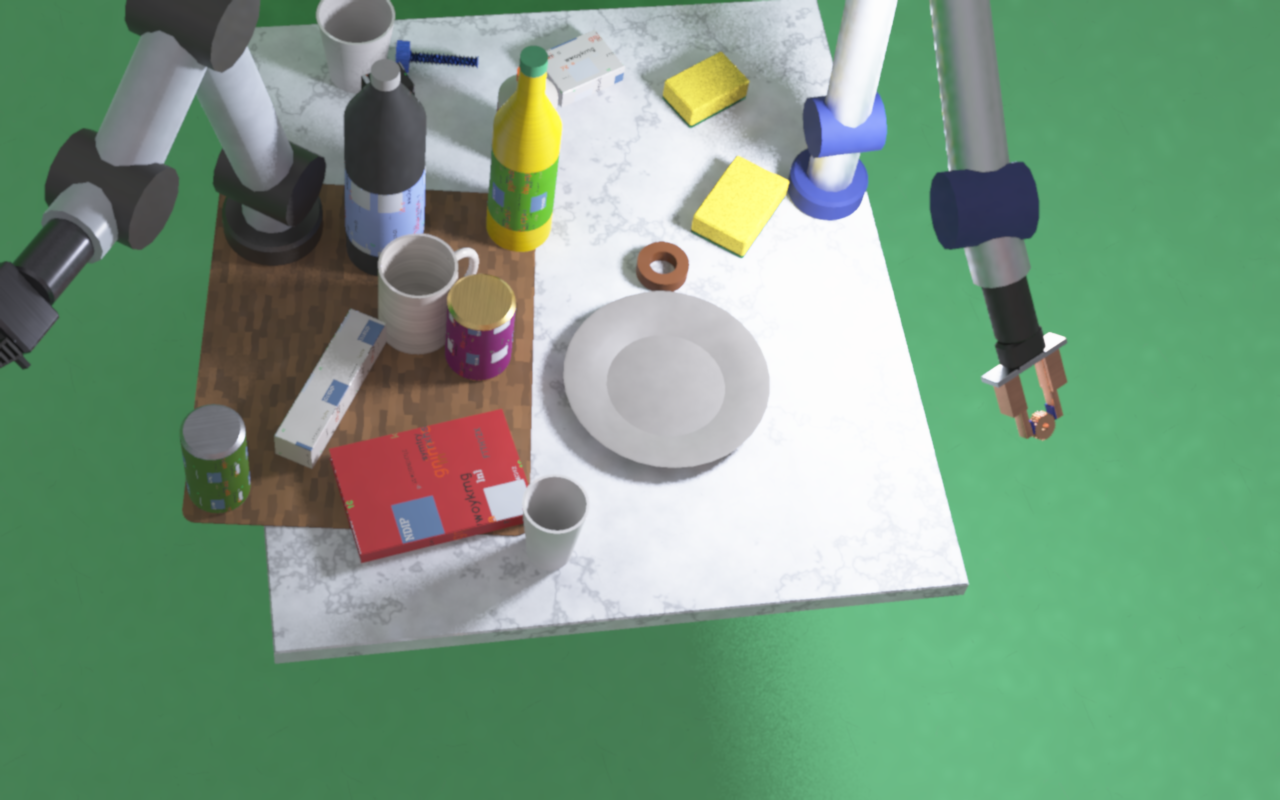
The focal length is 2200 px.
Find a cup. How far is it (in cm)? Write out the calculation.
Pixel: (354, 37)
Opposite edges: (323, 46), (388, 46)
Span in pixels = 388 - 323 = 65 px
Actual span ≈ 7.5 cm
Depth = focal length × actual span / span in pixels = 2200 × 7.5 / 65 = 253.8 cm
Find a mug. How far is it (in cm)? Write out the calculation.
Pixel: (418, 276)
Opposite edges: (399, 350), (436, 238)
Span in pixels = √((436 - 399)² + (350 - 238)²) = 118 px
Actual span ≈ 13.2 cm
Depth = focal length × actual span / span in pixels = 2200 × 13.2 / 118 = 246.1 cm
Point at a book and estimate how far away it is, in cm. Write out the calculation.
Pixel: (430, 485)
Opposite edges: (344, 506), (520, 463)
Span in pixels = √((520 - 344)² + (506 - 463)²) = 181 px
Actual span ≈ 19.4 cm
Depth = focal length × actual span / span in pixels = 2200 × 19.4 / 181 = 235.8 cm
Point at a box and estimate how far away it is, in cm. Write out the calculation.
Pixel: (330, 388)
Opposite edges: (310, 376), (351, 400)
Span in pixels = √((351 - 310)² + (400 - 376)²) = 48 px
Actual span ≈ 5.2 cm
Depth = focal length × actual span / span in pixels = 2200 × 5.2 / 48 = 238.3 cm
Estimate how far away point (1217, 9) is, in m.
3.882
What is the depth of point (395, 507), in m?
2.334
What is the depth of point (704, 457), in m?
2.410
